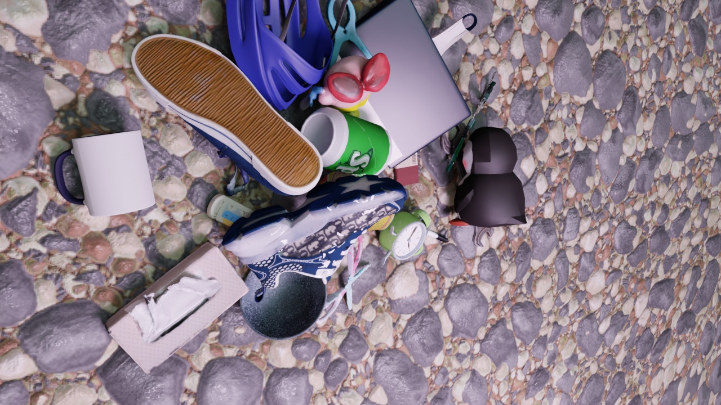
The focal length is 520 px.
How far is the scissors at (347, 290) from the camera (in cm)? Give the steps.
Edges: (361, 235), (324, 321)
Real span across the line of sight ≈ 15.6 cm
Span in pixels = √((361 - 324)² + (321 - 235)²) = 94 px
Distance from the camera = focal length × real span / span in pixels = 520 × 15.6 / 94 = 86.3 cm
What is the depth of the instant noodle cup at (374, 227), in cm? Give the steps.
Edges: (326, 173), (386, 227)
Real span across the line of sight ≈ 13.4 cm
Span in pixels = √((386 - 326)² + (227 - 173)²) = 81 px
Distance from the camera = focal length × real span / span in pixels = 520 × 13.4 / 81 = 86.0 cm
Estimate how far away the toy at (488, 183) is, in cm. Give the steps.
Edges: (488, 126), (488, 227)
Real span across the line of sight ≈ 18.8 cm
Span in pixels = 227 - 126 = 101 px
Distance from the camera = focal length × real span / span in pixels = 520 × 18.8 / 101 = 96.8 cm
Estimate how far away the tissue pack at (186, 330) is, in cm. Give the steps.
Edges: (123, 349), (231, 263)
Real span across the line of sight ≈ 19.4 cm
Span in pixels = √((231 - 123)² + (349 - 263)²) = 138 px
Distance from the camera = focal length × real span / span in pixels = 520 × 19.4 / 138 = 73.1 cm
